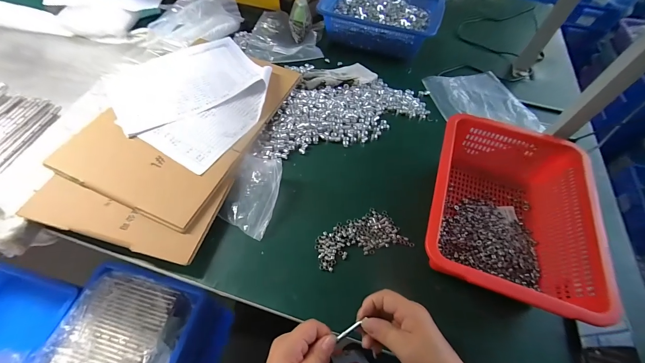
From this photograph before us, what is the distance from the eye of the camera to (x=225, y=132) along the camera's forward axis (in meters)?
0.54

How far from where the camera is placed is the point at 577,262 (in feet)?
1.27

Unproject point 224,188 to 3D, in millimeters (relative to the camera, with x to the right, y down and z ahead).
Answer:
(-171, 12, 489)

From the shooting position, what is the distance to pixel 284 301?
1.360 ft

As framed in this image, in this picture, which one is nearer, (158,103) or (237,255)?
(237,255)

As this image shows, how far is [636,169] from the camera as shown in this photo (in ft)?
4.55

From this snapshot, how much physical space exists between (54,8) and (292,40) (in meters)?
0.65

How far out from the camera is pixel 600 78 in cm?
46.8

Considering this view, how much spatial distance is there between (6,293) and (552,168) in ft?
4.60

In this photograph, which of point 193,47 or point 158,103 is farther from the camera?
point 193,47

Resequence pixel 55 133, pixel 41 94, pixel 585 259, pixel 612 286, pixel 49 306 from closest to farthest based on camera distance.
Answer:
pixel 612 286
pixel 585 259
pixel 55 133
pixel 41 94
pixel 49 306

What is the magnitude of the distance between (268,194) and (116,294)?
1.793 feet

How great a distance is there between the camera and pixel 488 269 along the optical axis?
41.7cm

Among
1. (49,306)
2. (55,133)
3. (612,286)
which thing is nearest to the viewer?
(612,286)

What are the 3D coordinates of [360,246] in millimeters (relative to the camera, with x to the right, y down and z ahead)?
(63, 107, 462)

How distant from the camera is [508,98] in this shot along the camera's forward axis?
2.279 ft

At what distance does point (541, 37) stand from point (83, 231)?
1.12 m

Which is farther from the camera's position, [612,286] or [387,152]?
[387,152]

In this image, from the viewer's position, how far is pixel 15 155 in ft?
1.65

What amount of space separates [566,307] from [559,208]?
0.21m

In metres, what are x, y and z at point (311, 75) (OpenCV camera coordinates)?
(-0.026, -0.255, 0.670)

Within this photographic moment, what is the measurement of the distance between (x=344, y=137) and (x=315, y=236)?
0.763 ft

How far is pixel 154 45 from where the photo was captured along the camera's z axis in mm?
723
